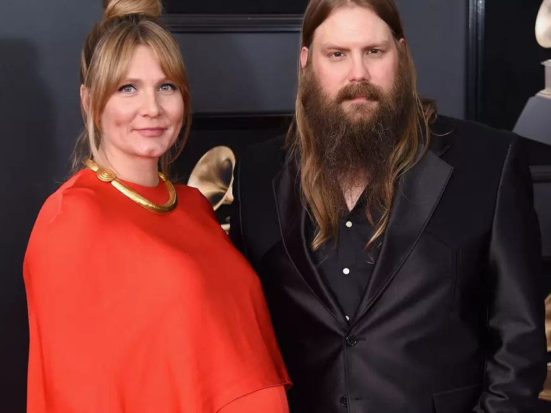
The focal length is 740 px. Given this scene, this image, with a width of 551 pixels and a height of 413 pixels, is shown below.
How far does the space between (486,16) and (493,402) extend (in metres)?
1.85

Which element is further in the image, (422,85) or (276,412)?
(422,85)

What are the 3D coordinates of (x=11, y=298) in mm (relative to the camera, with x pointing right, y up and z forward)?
(-1142, -396, 3186)

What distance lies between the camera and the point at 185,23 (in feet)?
10.4

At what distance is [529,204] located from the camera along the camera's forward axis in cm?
220

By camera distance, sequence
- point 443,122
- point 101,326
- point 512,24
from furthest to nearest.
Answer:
point 512,24
point 443,122
point 101,326

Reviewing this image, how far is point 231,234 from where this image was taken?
266 centimetres

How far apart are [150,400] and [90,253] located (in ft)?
1.46

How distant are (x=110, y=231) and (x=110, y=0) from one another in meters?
0.78

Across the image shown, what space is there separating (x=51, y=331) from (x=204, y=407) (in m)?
0.48

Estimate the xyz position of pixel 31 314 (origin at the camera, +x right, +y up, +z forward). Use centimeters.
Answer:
(-68, -30, 205)

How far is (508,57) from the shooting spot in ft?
11.0

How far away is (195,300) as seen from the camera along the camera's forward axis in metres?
2.11

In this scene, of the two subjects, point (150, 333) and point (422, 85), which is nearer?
point (150, 333)

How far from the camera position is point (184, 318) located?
2.08 metres

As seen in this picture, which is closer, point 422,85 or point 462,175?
point 462,175

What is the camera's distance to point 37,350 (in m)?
2.05

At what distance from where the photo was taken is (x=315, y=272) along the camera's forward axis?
2.24 m

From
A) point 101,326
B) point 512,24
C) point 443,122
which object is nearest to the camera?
point 101,326

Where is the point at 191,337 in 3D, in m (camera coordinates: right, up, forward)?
(-0.24, -0.37, 2.08)

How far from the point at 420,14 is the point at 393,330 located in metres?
1.69

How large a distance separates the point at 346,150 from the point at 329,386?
731mm

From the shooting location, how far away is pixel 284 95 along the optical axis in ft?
10.8
